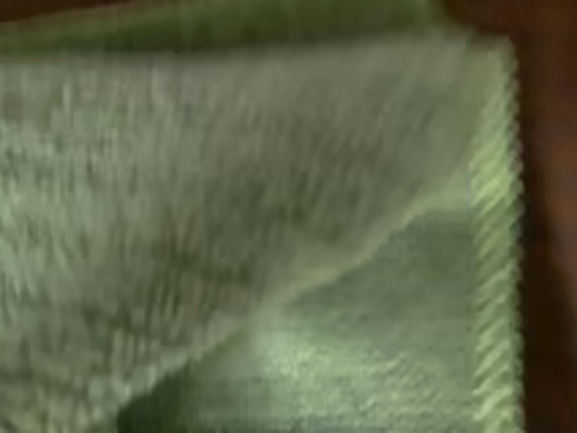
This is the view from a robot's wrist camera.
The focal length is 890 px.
> Distance of the point at (x=12, y=42) from camera < 10 centimetres? Format: JSON
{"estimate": false}
> How far into the scene is the point at (x=385, y=164), counting from the camera in centimeters? Format: JSON
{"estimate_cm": 10.4}
> How far off is the point at (x=66, y=238) from whoever took this picture in centimeters? Format: JSON
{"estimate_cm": 10.7}
> Distance from the point at (x=142, y=164) to the point at (x=115, y=189) in centimeters? Format: JSON
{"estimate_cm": 0.5}
